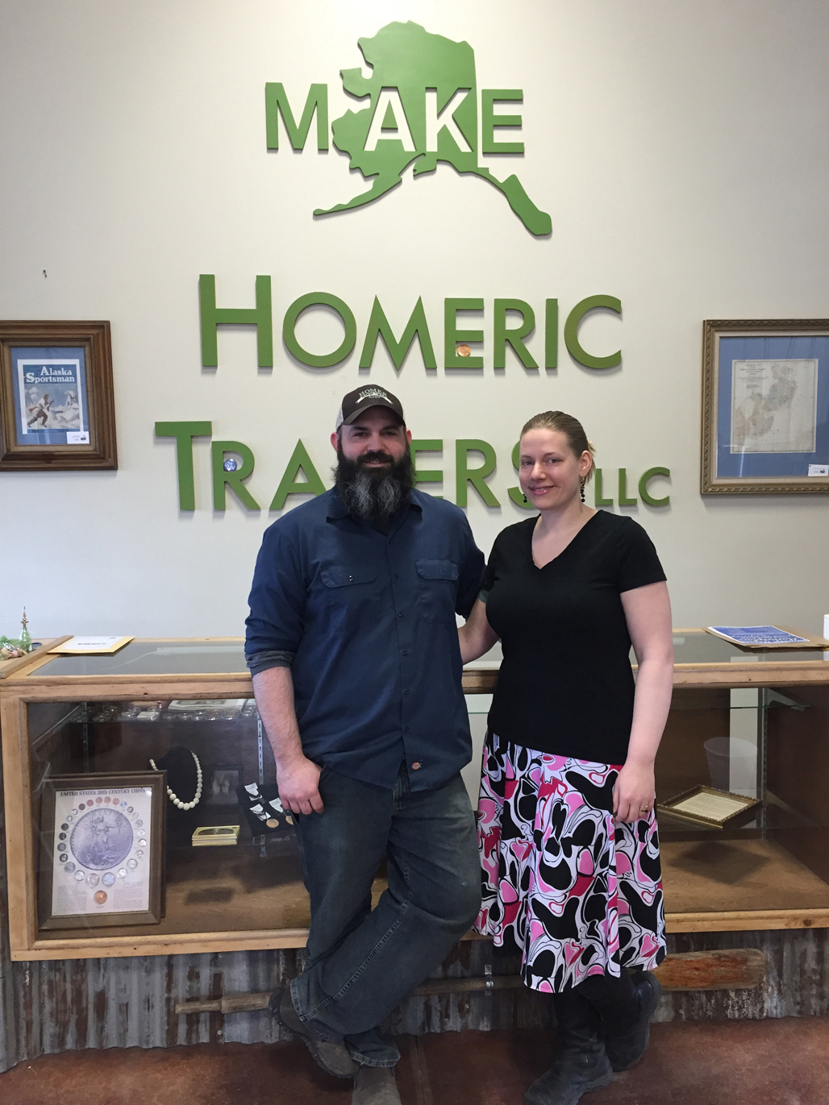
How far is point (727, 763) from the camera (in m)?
2.002
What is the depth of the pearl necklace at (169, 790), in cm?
192.8
